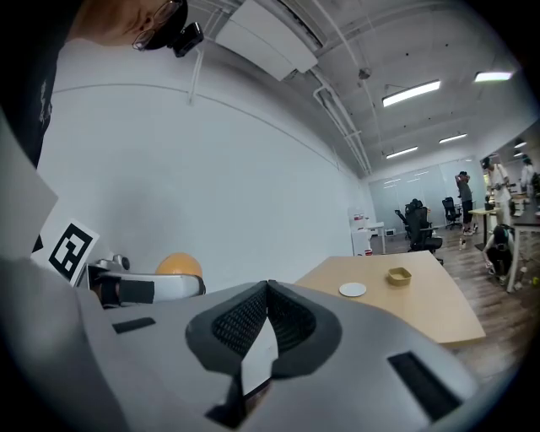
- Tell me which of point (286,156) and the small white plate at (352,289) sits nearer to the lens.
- the small white plate at (352,289)
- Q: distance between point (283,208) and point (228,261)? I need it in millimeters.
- 513 millimeters
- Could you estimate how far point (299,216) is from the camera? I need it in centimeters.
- 102.5 centimeters
